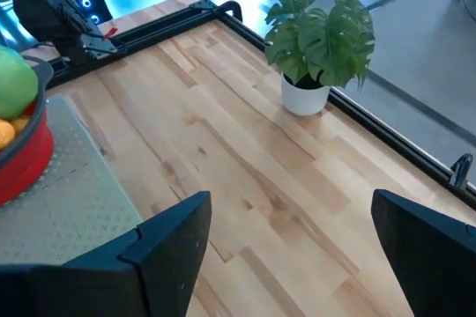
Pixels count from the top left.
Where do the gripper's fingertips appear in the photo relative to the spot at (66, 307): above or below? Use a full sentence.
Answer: In the photo, the gripper's fingertips are above the spot at (66, 307).
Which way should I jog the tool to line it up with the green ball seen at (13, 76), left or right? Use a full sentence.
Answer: Measured against the claw, the green ball seen at (13, 76) lies left.
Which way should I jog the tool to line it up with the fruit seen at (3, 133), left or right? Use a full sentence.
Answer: Measured against the claw, the fruit seen at (3, 133) lies left.
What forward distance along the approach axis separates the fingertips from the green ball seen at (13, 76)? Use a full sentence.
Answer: In the pointing direction, the distance still to close between the jaws and the green ball seen at (13, 76) is 7.4 inches.
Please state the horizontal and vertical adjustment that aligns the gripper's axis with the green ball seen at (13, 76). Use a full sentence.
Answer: The alignment correction needed for the green ball seen at (13, 76) in the gripper's frame is 10.3 inches left and 1.3 inches up.
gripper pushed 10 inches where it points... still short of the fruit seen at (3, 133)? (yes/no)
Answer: no
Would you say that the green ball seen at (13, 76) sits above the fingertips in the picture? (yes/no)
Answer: Yes.
